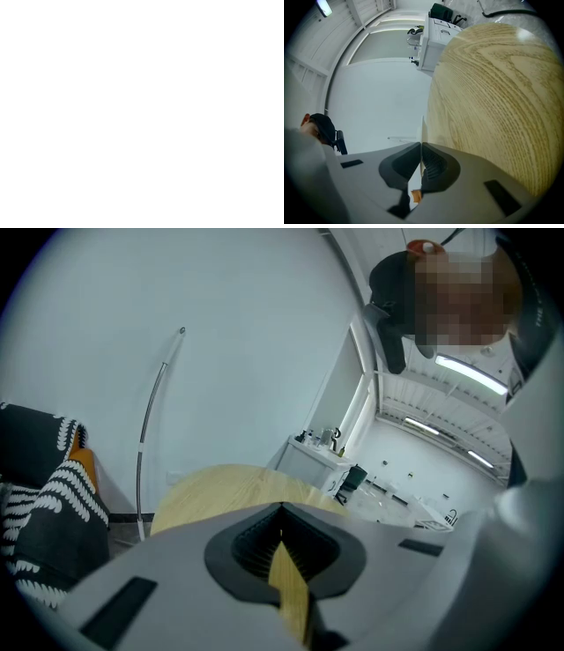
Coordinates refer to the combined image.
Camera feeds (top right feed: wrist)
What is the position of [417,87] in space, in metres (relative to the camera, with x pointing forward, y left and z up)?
(0.872, 0.107, 0.314)

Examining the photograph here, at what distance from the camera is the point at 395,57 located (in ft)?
2.883

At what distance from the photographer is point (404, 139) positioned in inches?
31.92

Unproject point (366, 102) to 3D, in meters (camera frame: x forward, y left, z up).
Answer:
(0.788, 0.858, 0.119)

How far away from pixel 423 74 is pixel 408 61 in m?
0.333

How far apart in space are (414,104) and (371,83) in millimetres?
774

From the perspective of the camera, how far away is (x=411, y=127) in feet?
2.727

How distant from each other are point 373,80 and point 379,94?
270 millimetres

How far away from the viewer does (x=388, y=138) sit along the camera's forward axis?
79.2 centimetres

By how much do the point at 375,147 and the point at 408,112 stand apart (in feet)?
2.421

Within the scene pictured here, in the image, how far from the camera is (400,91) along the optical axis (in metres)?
0.847

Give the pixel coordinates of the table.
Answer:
[494,91]

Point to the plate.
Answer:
(423, 127)

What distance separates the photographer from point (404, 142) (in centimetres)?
80.7

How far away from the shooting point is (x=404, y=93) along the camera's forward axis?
851mm

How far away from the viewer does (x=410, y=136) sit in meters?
0.821
